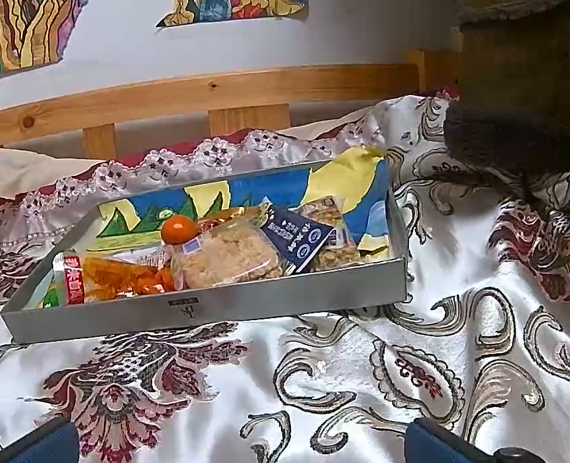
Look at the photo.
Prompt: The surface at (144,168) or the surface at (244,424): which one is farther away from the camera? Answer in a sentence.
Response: The surface at (144,168) is further away.

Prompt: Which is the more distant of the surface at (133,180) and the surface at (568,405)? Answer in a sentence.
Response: The surface at (133,180) is the farther one.

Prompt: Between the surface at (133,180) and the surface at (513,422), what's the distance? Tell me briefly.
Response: roughly 53.4 centimeters

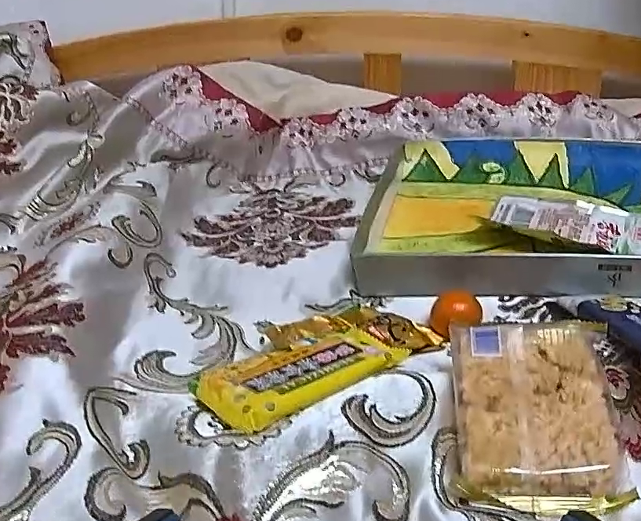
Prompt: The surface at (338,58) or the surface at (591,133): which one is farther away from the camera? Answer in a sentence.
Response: The surface at (338,58) is further away.

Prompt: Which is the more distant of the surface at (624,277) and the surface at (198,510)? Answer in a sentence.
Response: The surface at (624,277) is the farther one.

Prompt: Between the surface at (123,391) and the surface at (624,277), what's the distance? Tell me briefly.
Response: roughly 32.7 centimeters

